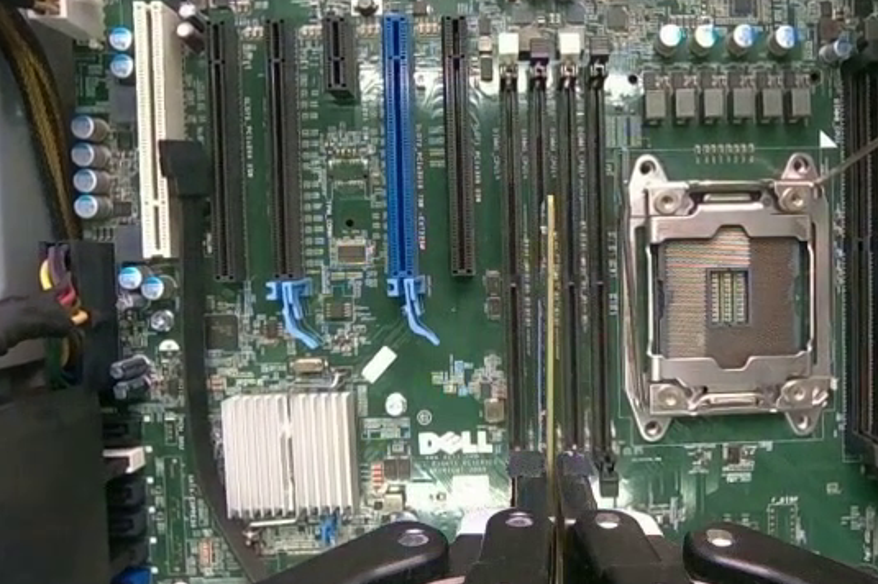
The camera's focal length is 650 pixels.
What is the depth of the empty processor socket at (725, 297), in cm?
23.5
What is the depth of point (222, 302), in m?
0.231
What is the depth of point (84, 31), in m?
0.217
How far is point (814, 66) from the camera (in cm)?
23.4
